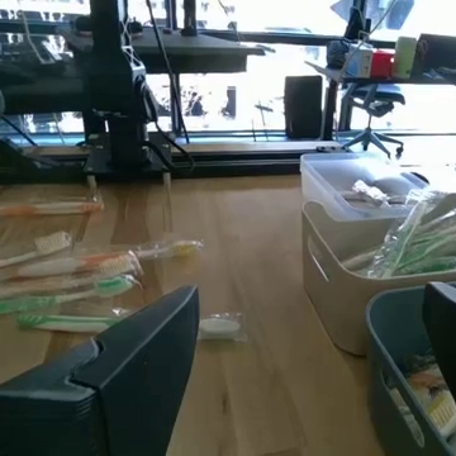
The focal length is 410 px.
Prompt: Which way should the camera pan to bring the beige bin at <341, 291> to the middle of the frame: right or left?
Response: right

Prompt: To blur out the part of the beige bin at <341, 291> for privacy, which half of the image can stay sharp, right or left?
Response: left

